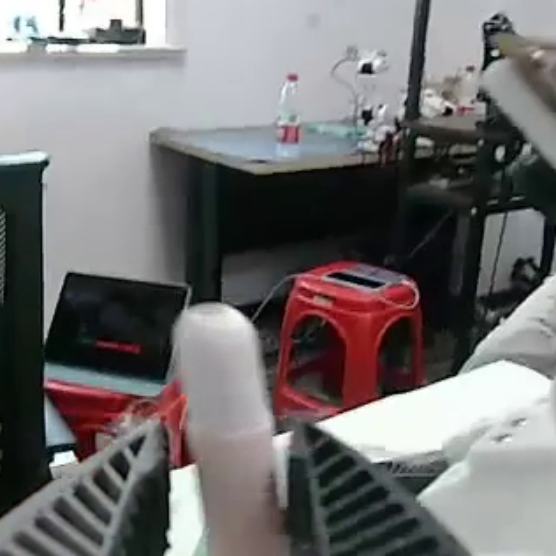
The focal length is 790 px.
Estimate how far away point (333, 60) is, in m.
2.783
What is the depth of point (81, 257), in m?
2.498
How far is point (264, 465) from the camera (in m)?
0.128
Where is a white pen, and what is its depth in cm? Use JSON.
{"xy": [229, 460], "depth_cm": 12.8}
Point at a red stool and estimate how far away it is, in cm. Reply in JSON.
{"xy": [356, 321], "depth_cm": 198.5}
